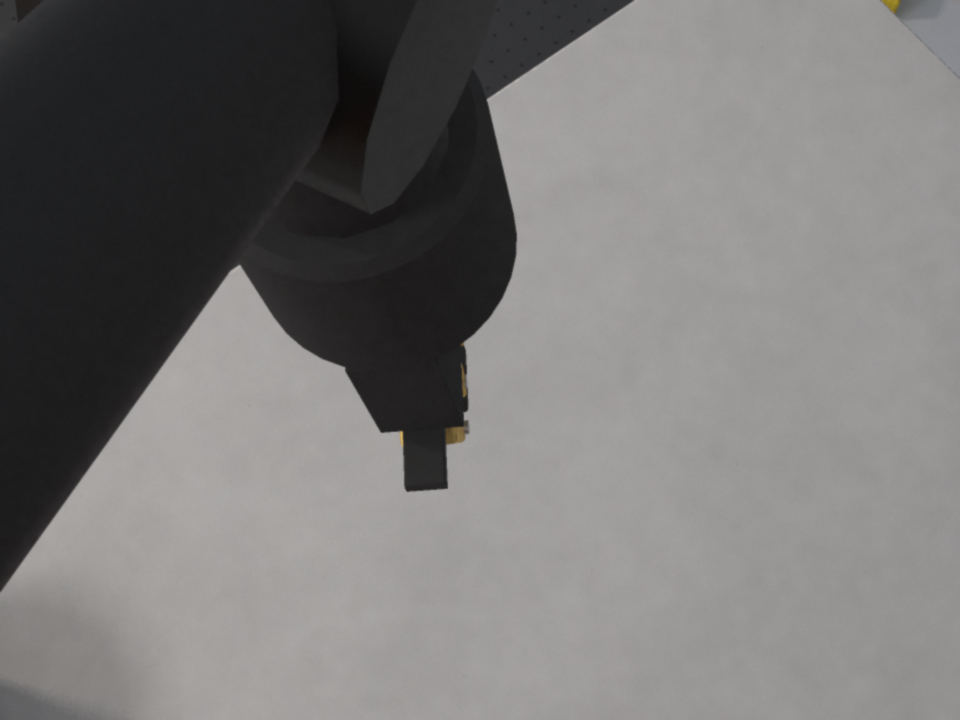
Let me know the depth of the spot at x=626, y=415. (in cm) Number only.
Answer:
81.0
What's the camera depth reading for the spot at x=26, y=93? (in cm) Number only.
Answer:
25.7
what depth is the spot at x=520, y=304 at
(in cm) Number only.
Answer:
83.0
